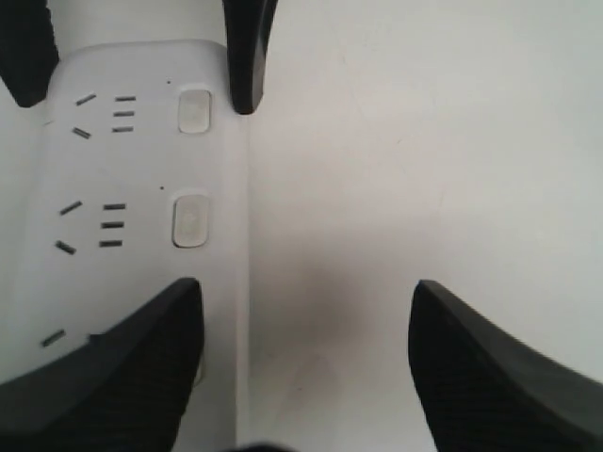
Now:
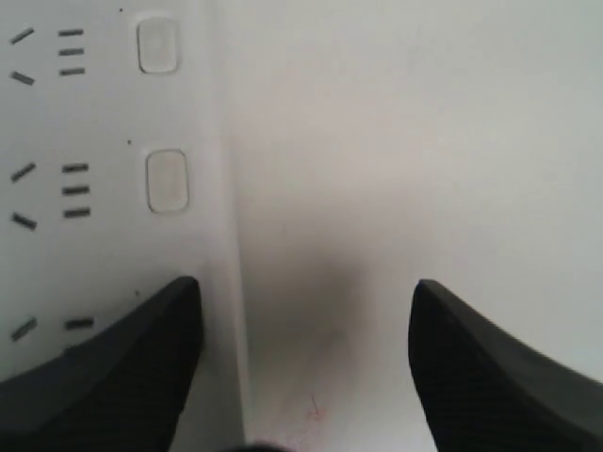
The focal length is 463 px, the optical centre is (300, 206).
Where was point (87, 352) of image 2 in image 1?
on the gripper
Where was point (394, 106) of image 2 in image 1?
[408, 264]
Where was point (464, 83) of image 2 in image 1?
[477, 244]
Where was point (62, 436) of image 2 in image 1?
on the gripper
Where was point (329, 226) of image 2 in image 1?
[341, 384]
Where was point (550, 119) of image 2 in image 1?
[565, 284]
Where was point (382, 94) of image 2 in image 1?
[397, 252]
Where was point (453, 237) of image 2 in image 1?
hidden
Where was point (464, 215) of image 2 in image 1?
hidden
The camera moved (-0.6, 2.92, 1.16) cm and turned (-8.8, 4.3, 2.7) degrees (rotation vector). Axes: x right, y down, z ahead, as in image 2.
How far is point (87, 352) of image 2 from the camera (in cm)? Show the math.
Same point in image 1: it moves with the camera, so can't triangulate
Depth ≈ 7.9 cm
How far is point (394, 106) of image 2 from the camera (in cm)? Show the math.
Same point in image 1: (408, 264)
Lens distortion: small
Without the rotation = (408, 264) rotated by (8.8, -4.3, -2.7) degrees = (372, 188)
Disparity in y = 188 − 106 = 82 px
Pixels from centre = 188 − 206 = -18 px
Depth = (focal length × move down − pixels from centre × move ahead) ÷ disparity = (463 × 2.92 − (-18) × 1.16) ÷ 82 = (1351.96 − (-20.88)) ÷ 82 = 1372.84 ÷ 82 = 16.7 cm
